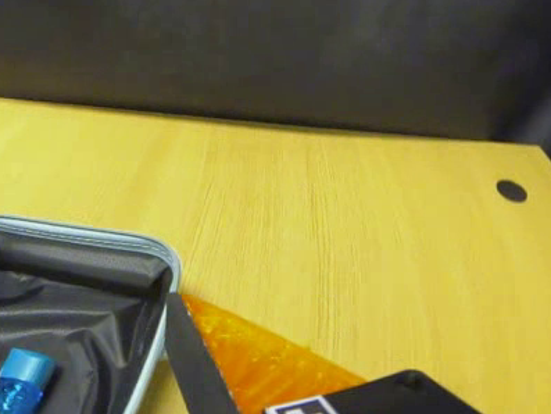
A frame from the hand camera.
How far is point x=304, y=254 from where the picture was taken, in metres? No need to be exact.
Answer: 0.49 metres
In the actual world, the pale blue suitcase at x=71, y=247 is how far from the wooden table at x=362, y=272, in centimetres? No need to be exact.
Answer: 30 centimetres
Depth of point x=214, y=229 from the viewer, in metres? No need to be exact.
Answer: 0.49 metres
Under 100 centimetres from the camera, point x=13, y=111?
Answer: Yes
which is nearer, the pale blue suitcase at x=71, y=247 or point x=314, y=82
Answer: The pale blue suitcase at x=71, y=247
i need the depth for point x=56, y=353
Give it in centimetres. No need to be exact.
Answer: 32 centimetres
